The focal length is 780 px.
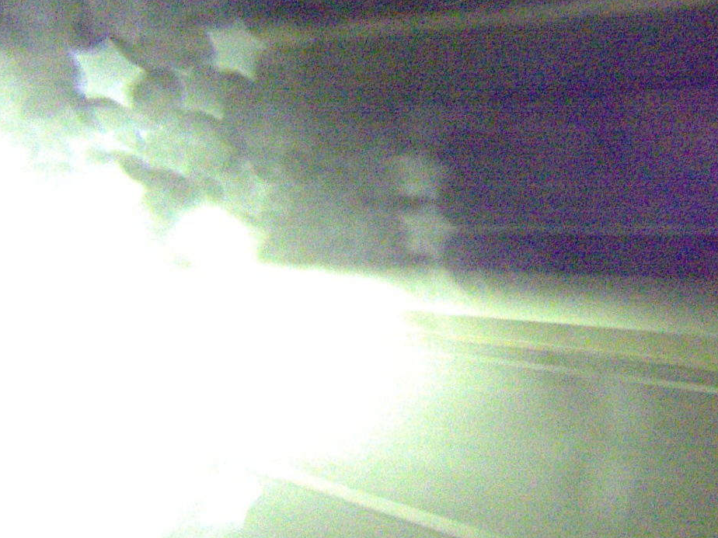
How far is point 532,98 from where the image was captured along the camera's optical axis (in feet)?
99.3

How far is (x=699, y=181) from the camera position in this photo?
23660mm

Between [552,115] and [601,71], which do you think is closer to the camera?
[601,71]

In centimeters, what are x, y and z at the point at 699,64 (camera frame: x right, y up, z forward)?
(925, 539, 1979)

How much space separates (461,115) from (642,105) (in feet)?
26.9

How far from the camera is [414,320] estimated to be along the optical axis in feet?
35.9

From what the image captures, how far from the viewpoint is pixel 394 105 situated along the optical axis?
2990cm

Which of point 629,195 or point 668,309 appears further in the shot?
point 629,195

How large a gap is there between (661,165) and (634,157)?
108cm

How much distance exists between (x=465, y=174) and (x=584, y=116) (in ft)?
19.7

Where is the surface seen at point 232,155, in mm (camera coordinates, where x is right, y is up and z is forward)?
(-467, 419, 3011)

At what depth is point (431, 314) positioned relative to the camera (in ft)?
35.1

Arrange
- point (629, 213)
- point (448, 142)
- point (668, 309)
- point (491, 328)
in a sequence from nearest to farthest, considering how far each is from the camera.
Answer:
1. point (668, 309)
2. point (491, 328)
3. point (629, 213)
4. point (448, 142)

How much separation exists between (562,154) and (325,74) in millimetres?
9361

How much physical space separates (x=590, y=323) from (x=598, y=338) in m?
0.28

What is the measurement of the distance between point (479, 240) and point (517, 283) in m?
3.21

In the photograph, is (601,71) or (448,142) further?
(448,142)

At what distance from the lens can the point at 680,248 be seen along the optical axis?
1019cm

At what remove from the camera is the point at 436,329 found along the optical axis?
34.6 feet

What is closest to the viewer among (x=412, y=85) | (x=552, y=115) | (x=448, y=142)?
(x=412, y=85)

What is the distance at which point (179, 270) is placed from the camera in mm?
15898

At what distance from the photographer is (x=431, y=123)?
32.4 metres

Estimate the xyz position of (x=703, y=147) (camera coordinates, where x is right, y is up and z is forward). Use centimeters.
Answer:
(1106, 377, 2350)
